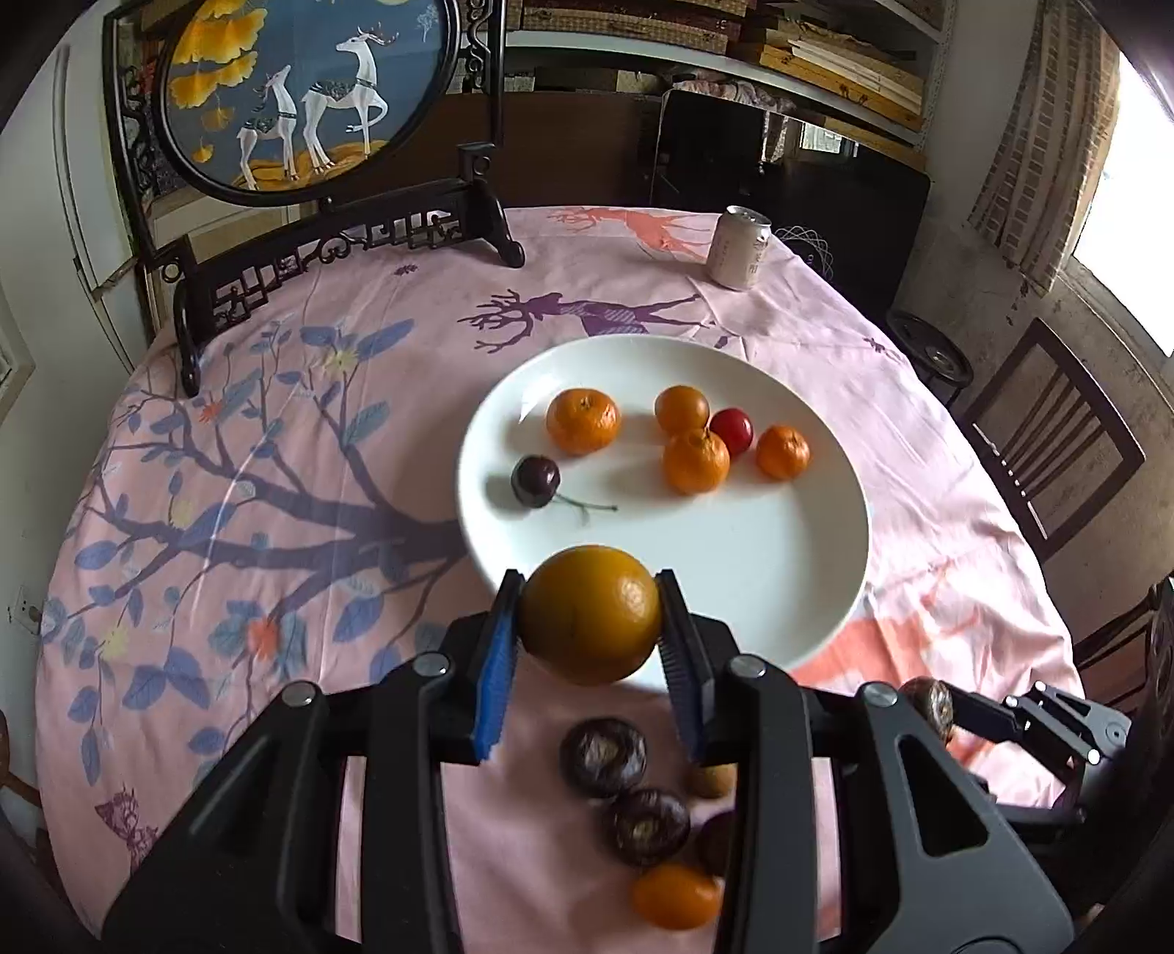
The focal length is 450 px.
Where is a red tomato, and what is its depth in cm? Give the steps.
Location: (731, 425)
Edges: (719, 411), (749, 448)
Span in pixels = sqrt((749 - 719)^2 + (448 - 411)^2) = 48 px
True span: about 3.1 cm
Distance from the camera = focal length * true span / span in pixels = 450 * 3.1 / 48 = 29.1 cm
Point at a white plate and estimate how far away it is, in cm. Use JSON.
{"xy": [768, 558], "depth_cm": 25.6}
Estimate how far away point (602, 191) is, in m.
1.009
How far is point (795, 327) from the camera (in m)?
0.413
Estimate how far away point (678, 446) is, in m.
0.263
